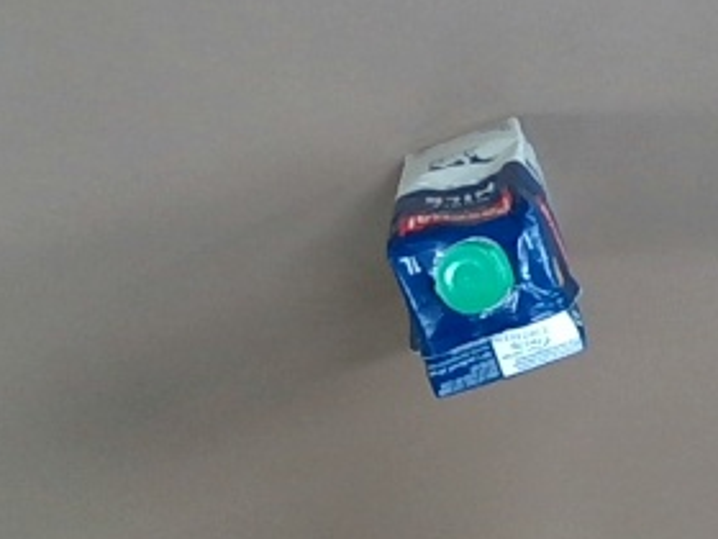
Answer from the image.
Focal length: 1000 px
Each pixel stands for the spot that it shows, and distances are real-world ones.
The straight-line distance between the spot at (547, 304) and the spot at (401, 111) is 222 mm.
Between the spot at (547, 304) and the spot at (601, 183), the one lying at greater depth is the spot at (601, 183).
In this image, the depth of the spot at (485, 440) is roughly 662 mm.
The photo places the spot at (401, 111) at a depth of 607 mm.
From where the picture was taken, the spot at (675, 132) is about 592 mm away.
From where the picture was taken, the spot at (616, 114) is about 593 mm away.
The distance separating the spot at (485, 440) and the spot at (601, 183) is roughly 188 mm.
